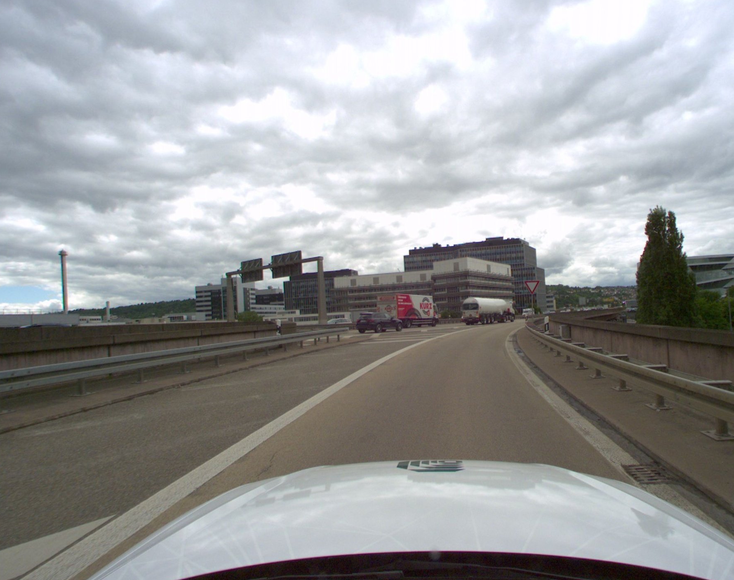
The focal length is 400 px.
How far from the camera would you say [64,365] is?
7360mm

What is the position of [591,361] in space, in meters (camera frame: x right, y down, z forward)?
(4.32, 1.35, 7.09)

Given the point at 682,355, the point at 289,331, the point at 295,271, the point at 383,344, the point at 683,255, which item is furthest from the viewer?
the point at 683,255

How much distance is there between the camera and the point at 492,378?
28.7 feet

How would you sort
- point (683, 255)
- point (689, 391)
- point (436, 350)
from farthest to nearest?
point (683, 255)
point (436, 350)
point (689, 391)

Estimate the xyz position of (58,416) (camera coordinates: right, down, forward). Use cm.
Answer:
(-453, 188, 664)

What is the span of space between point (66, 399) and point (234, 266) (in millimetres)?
40664

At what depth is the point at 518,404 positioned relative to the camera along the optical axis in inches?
248

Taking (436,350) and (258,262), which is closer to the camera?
(436,350)

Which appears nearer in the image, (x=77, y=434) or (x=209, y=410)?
(x=77, y=434)

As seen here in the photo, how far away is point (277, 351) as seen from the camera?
16.1 m

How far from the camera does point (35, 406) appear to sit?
737cm

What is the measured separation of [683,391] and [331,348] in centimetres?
1424

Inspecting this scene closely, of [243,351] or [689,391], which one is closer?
[689,391]

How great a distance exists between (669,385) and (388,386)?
200 inches

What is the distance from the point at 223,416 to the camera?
638cm

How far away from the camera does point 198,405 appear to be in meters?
7.26

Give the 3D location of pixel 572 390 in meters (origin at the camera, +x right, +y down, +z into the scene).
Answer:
(3.76, 1.82, 6.78)

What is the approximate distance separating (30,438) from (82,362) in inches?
84.9

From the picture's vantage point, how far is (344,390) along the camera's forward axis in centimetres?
796

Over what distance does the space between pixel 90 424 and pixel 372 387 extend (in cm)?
448

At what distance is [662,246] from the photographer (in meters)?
46.8

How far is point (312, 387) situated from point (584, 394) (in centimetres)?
526
